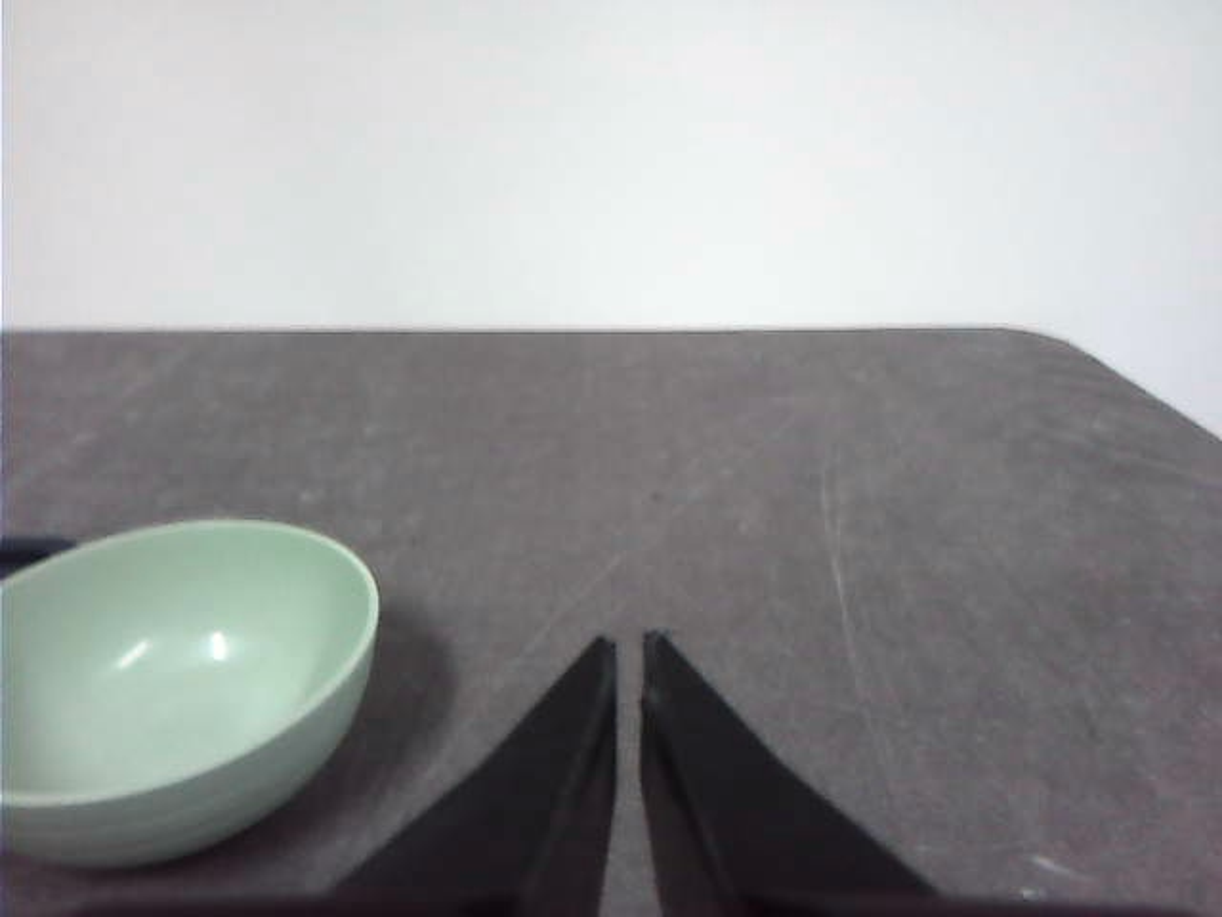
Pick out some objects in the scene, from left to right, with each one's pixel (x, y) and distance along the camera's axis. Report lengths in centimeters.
1. black object: [16, 553], 39.7 cm
2. light green bowl: [167, 688], 33.2 cm

